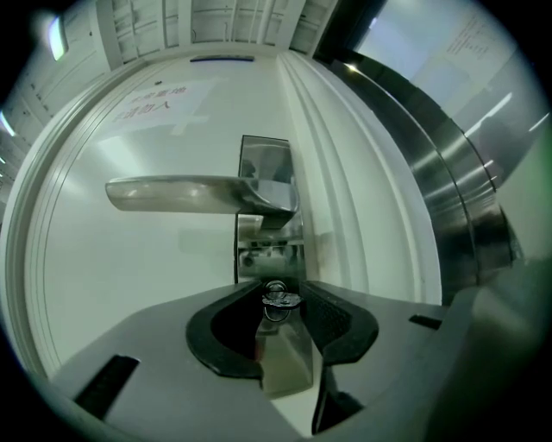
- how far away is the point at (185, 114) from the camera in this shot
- 158 millimetres, roughly.
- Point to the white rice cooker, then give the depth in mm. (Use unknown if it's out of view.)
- unknown
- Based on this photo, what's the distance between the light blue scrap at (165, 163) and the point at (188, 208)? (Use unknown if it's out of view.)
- unknown
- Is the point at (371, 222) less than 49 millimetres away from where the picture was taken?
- no
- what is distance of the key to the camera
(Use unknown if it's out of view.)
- It's roughly 95 millimetres from the lens.
